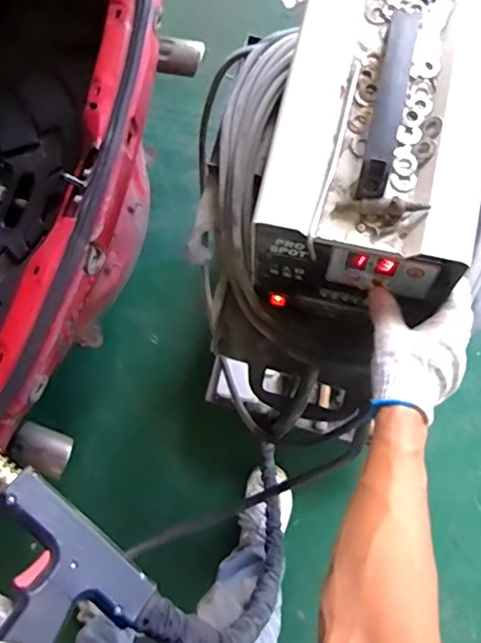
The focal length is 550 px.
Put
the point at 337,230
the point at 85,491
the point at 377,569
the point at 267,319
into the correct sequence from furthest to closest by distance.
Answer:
the point at 85,491 → the point at 267,319 → the point at 337,230 → the point at 377,569

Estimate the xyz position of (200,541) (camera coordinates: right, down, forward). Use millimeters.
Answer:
(-90, 489, 1237)

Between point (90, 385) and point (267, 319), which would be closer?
point (267, 319)

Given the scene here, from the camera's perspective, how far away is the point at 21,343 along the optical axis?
77.1cm

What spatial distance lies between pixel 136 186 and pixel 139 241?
0.114 m

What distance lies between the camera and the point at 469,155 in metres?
0.534

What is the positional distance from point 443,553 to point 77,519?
0.989 metres

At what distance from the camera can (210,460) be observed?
4.554 ft

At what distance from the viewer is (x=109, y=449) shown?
4.536 ft

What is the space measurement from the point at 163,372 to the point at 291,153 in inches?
36.81

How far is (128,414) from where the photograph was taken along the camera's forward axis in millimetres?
1392

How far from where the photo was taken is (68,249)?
78.2 centimetres

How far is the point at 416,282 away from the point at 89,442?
1038 millimetres

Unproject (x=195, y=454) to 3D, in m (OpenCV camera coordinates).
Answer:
(-0.114, 0.333, 1.393)

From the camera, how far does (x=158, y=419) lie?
1399 mm

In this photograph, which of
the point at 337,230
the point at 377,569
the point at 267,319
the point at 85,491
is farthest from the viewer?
the point at 85,491

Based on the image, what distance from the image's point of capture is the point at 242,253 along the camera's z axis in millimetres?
668

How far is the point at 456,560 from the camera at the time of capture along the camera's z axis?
3.979 ft

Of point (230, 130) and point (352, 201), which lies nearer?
point (352, 201)

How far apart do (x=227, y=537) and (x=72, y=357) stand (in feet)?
1.885

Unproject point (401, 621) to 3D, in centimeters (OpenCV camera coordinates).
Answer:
(11.2, 20.9, 38.6)

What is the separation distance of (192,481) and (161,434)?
0.459 feet
